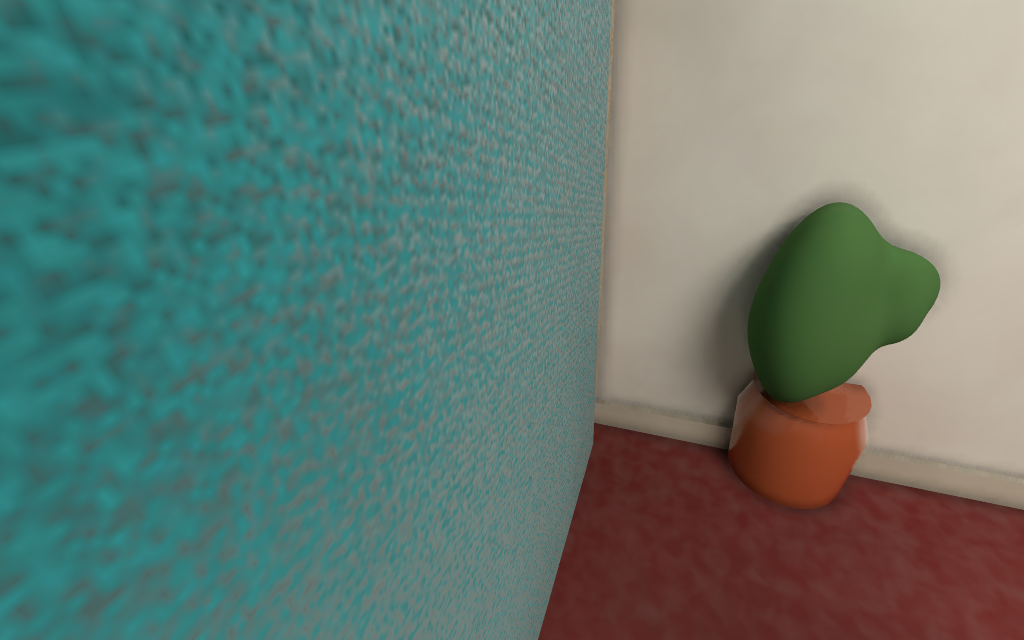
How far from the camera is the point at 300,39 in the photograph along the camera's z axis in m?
0.187

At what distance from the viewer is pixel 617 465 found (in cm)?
126.1

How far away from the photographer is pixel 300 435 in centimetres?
21.6

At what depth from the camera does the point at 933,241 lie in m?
0.885

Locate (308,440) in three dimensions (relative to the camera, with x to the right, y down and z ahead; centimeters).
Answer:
(-9.7, 5.8, 22.2)

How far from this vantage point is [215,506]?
0.585ft

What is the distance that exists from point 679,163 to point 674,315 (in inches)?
14.54

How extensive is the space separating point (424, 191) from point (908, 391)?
1243 mm

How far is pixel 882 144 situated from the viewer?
836mm

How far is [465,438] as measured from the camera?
0.405m

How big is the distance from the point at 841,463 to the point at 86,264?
1.272m

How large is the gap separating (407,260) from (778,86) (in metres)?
0.878

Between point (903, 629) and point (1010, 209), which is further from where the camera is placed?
point (903, 629)

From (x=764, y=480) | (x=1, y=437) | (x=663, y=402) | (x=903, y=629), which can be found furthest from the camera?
(x=663, y=402)

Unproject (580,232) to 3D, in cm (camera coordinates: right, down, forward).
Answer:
(11.1, -14.1, 74.7)

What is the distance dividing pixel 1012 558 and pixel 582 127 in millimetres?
1286

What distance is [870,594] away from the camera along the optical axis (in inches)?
37.17

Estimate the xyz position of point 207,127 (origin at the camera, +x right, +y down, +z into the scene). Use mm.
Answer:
(-103, -65, 156)

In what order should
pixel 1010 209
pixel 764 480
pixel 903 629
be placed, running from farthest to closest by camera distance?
pixel 764 480
pixel 903 629
pixel 1010 209

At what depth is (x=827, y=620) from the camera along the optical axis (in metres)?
0.909

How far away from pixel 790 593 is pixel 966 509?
525mm

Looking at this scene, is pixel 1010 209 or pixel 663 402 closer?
pixel 1010 209
